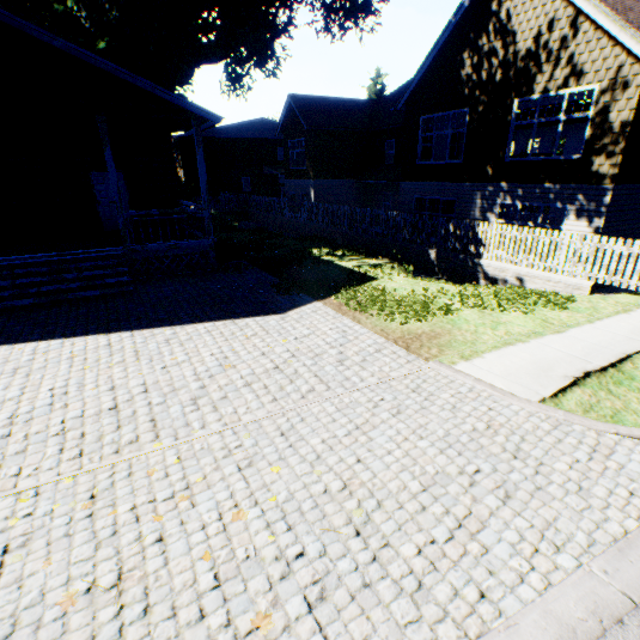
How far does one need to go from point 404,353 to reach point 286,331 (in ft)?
8.11

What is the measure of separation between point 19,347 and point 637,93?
17104 mm

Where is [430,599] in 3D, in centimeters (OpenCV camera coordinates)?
(83, 213, 281)

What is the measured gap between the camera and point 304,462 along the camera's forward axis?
421cm

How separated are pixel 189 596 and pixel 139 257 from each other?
1087 centimetres

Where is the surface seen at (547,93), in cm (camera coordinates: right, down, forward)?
(777, -769, 1377)

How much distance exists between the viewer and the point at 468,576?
2991 millimetres

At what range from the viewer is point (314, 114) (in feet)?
92.9

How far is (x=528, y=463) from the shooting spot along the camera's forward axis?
13.7 feet

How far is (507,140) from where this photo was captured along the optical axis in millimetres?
15284

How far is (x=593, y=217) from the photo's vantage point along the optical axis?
515 inches

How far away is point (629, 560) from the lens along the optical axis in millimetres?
3123

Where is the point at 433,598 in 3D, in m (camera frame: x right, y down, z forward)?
(0.86, 2.13, 2.82)

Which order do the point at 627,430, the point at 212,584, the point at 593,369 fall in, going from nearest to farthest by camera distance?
the point at 212,584, the point at 627,430, the point at 593,369

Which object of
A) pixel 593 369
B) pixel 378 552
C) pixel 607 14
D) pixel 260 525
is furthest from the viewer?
pixel 607 14

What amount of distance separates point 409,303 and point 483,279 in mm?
6016

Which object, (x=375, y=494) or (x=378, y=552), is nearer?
(x=378, y=552)

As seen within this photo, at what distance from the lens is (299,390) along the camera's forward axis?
575 cm

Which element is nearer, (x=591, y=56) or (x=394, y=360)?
(x=394, y=360)

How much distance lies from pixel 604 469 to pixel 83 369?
7539 millimetres

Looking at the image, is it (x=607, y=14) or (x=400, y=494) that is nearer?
(x=400, y=494)

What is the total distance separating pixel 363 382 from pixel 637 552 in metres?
3.57

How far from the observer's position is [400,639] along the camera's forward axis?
2.56 meters
